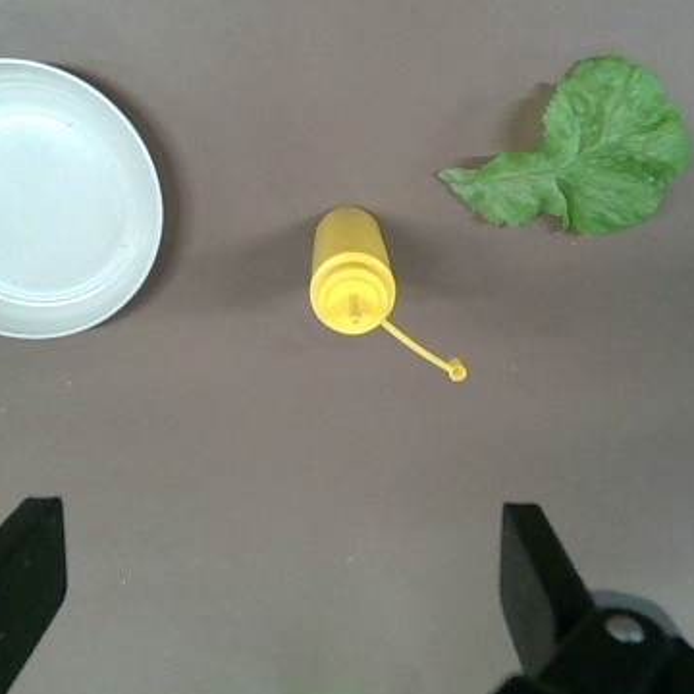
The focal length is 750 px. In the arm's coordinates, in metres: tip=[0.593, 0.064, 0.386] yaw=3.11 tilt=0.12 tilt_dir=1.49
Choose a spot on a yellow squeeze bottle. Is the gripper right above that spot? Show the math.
Yellow squeeze bottle: at (353, 292)
Where the gripper would land: (320, 206)
Gap right in the picture ≈ 0.020 m
Gap up in the picture ≈ -0.019 m
Picture right, in the arm's axes = (cos(yaw), sin(yaw)) = (cos(3.11), sin(3.11)) = (-1.000, 0.032)
Picture up, in the arm's axes = (-sin(yaw), cos(yaw)) = (-0.032, -1.000)
Move = gap right × picture right + gap up × picture up = 0.020 × (-1.000, 0.032) + (-0.019) × (-0.032, -1.000) = (-0.019, 0.020) m
Target = tip + move = (0.593, 0.064) + (-0.019, 0.020) = (0.574, 0.084) m
Length of the move = √((-0.019)² + 0.020²) = 0.028 m
Lined up (within 0.02 m)? 0.028 ≥ 0.02, so no
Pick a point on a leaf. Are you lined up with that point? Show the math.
Leaf: at (613, 149)
Where the gripper would land: (320, 206)
Gap right in the picture ≈ 0.205 m
Gap up in the picture ≈ 0.040 m
Picture right, in the arm's axes = (cos(yaw), sin(yaw)) = (cos(3.11), sin(3.11)) = (-1.000, 0.032)
Picture up, in the arm's axes = (-sin(yaw), cos(yaw)) = (-0.032, -1.000)
Move = gap right × picture right + gap up × picture up = 0.205 × (-1.000, 0.032) + 0.040 × (-0.032, -1.000) = (-0.206, -0.033) m
Target = tip + move = (0.593, 0.064) + (-0.206, -0.033) = (0.387, 0.031) m
Length of the move = √((-0.206)² + (-0.033)²) = 0.209 m
Lined up (within 0.02 m)? 0.209 ≥ 0.02, so no
